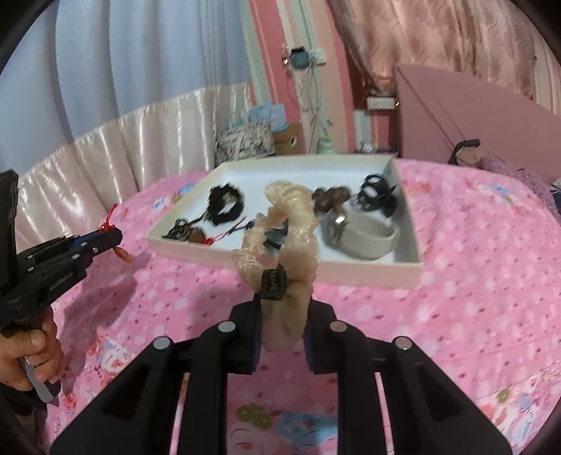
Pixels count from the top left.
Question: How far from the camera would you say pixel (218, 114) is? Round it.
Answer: Roughly 77 cm.

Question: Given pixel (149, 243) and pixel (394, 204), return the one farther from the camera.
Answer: Pixel (149, 243).

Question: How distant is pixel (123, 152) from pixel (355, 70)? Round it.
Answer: Roughly 107 cm.

